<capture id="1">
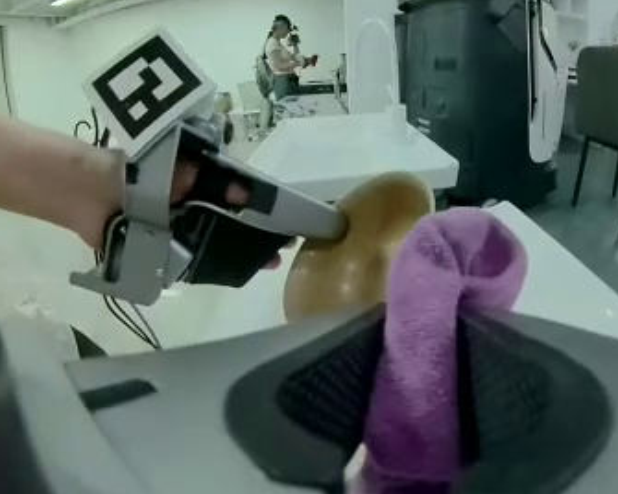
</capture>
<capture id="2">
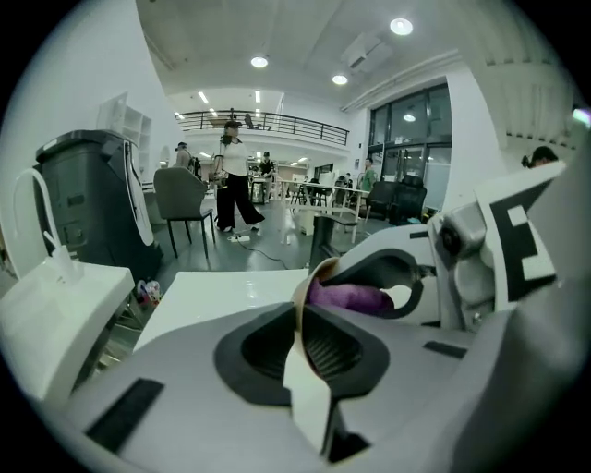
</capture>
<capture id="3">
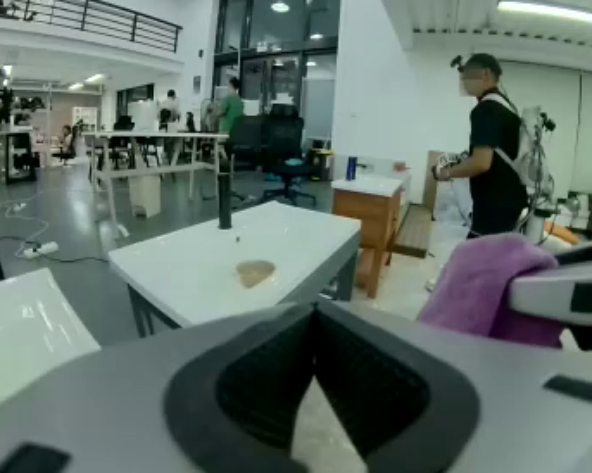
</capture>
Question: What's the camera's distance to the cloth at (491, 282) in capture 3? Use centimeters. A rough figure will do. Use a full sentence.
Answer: The estimated depth of the cloth at (491, 282) in capture 3 from the camera is 15 centimeters.

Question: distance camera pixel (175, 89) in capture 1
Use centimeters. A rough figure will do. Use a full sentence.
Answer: The depth of pixel (175, 89) in capture 1 is 15 centimeters.

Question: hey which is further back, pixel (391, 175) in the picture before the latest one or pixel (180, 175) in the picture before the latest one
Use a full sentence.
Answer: Comparing pixel (391, 175) in the picture before the latest one with pixel (180, 175) in the picture before the latest one, the object at greater depth is pixel (391, 175) in the picture before the latest one.

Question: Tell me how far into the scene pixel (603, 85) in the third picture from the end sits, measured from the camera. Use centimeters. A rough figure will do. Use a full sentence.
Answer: The distance from the camera to pixel (603, 85) in the third picture from the end comes out to 49 centimeters.

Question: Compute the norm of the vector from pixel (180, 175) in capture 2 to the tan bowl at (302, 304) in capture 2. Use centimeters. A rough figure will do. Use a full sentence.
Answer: The distance from pixel (180, 175) in capture 2 to the tan bowl at (302, 304) in capture 2 is 113 centimeters.

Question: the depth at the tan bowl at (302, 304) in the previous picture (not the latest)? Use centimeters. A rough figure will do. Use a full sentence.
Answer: The estimated depth of the tan bowl at (302, 304) in the previous picture (not the latest) from the camera is 10 centimeters.

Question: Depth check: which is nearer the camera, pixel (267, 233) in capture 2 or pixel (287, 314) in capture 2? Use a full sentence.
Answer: Between pixel (267, 233) in capture 2 and pixel (287, 314) in capture 2, the one closer to the camera is pixel (287, 314) in capture 2.

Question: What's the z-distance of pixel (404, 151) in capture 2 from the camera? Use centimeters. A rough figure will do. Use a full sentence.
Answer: Seen from the camera, pixel (404, 151) in capture 2 lies at a depth of 313 centimeters.

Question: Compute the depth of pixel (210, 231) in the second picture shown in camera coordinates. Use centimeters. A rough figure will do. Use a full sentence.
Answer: The z-distance from the camera to pixel (210, 231) in the second picture shown is 172 centimeters.

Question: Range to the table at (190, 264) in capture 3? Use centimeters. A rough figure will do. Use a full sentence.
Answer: The table at (190, 264) in capture 3 sits 59 centimeters from the camera.

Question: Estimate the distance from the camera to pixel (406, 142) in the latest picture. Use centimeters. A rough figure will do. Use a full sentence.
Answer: Looking through the camera, pixel (406, 142) in the latest picture is about 353 centimeters away.

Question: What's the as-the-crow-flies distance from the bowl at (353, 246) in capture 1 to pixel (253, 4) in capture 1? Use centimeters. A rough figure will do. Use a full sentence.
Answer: In the real scene, the bowl at (353, 246) in capture 1 and pixel (253, 4) in capture 1 are separated by 425 centimeters, point to point.

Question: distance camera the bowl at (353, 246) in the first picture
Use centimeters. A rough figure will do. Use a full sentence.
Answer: The camera sees the bowl at (353, 246) in the first picture at a depth of 21 centimeters.

